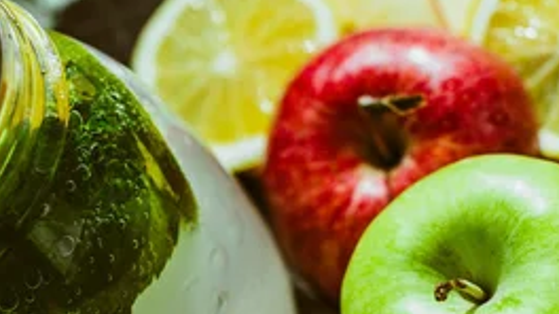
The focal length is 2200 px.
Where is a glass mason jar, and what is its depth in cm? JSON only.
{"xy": [11, 238], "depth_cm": 42.7}
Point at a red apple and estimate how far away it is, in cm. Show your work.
Position in the image: (382, 134)
Edge pixels: (272, 217), (490, 54)
Apparent span = sqrt((490 - 272)^2 + (217 - 54)^2) = 272 px
Real span ≈ 6.3 cm
Depth = focal length * real span / apparent span = 2200 * 6.3 / 272 = 51.0 cm
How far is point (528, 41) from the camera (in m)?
0.528
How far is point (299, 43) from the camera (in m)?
0.549
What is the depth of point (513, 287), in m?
0.451
